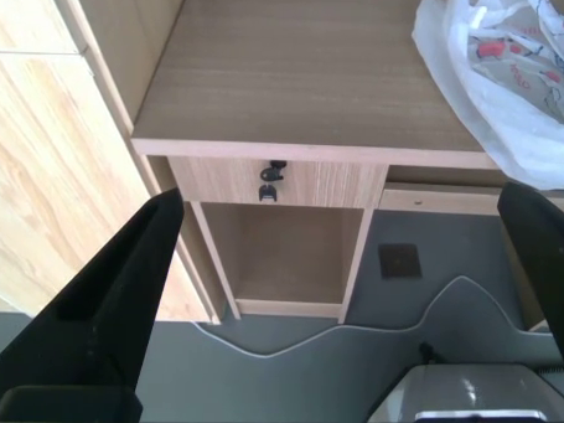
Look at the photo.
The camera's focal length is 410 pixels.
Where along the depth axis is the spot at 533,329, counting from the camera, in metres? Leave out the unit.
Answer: 0.97
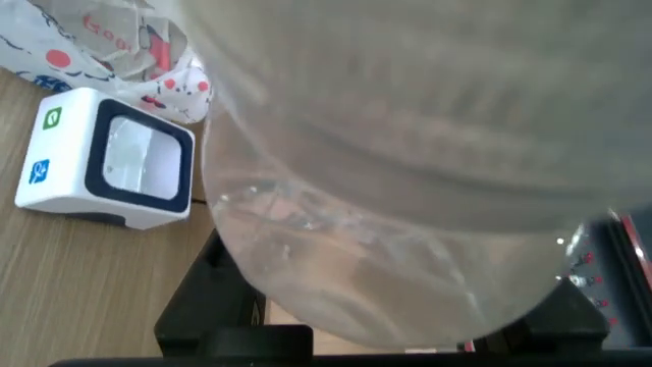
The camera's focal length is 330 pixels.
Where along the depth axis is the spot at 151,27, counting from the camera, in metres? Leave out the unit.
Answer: 0.40
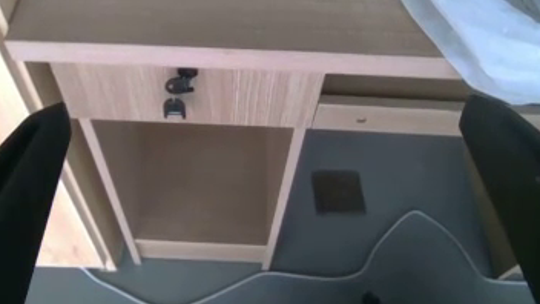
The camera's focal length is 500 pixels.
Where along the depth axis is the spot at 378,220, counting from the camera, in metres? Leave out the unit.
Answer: 1.11
